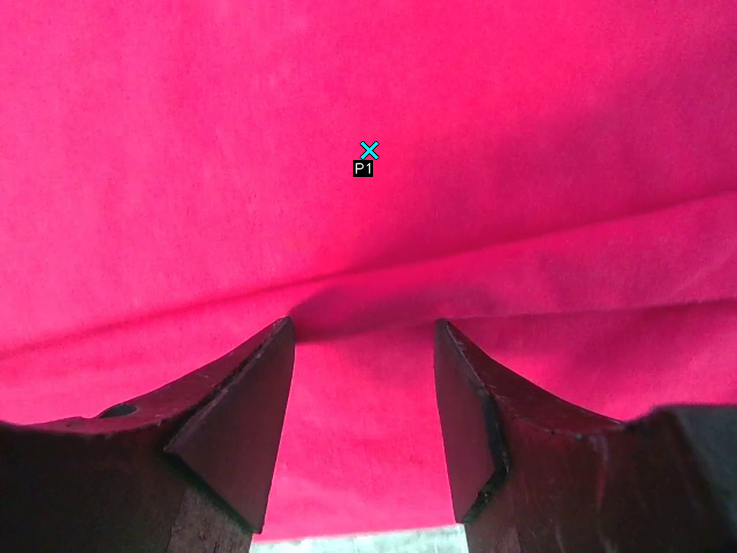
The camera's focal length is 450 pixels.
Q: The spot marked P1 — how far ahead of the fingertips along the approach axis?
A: ~3.4 cm
